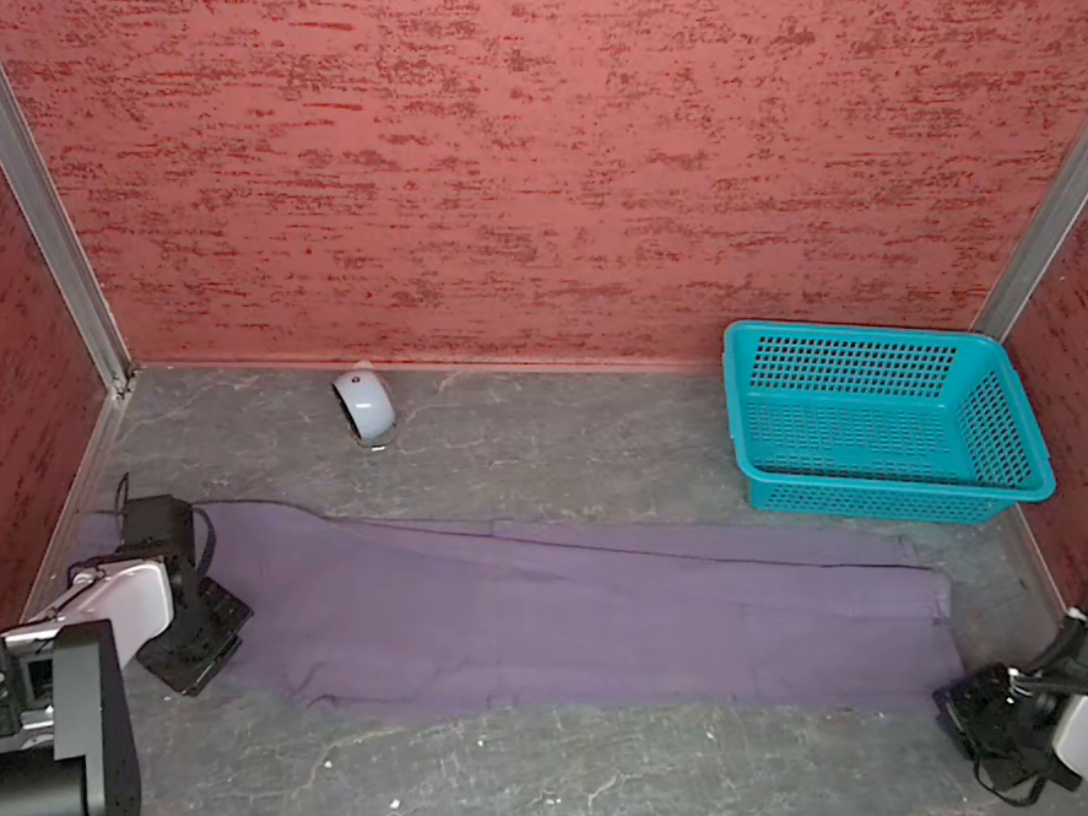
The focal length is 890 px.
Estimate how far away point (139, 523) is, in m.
0.79
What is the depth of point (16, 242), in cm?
103.7
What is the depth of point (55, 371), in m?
1.12
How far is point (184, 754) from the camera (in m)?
0.89
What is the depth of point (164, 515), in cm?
78.9
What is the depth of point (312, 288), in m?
1.17
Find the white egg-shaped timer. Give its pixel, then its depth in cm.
(362, 395), 108.9 cm
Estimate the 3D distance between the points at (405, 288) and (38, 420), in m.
0.48
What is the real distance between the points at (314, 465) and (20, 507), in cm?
34.0
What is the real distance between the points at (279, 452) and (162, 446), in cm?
15.1
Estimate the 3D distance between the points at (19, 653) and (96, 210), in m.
0.73
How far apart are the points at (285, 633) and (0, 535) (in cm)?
35.2
